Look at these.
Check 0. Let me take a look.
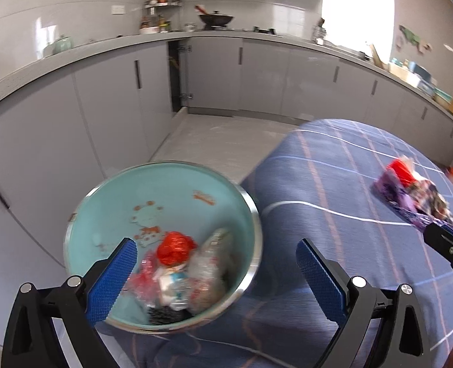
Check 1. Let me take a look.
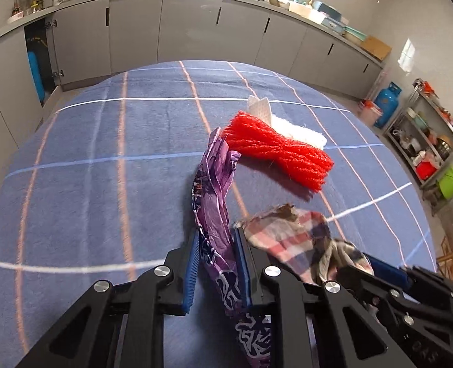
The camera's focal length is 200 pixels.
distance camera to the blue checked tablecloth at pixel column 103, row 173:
0.140 metres.
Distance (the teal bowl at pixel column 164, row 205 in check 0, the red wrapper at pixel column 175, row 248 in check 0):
0.072 metres.
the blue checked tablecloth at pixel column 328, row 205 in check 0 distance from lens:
0.200 metres.
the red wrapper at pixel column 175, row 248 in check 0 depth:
0.291 metres.
